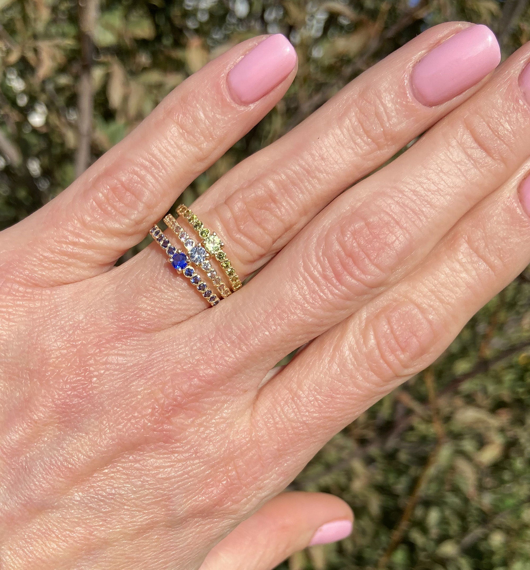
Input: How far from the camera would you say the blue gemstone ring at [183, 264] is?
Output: 14.7 cm
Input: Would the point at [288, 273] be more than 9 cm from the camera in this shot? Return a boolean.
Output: true
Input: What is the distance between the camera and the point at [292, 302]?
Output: 14.6 cm
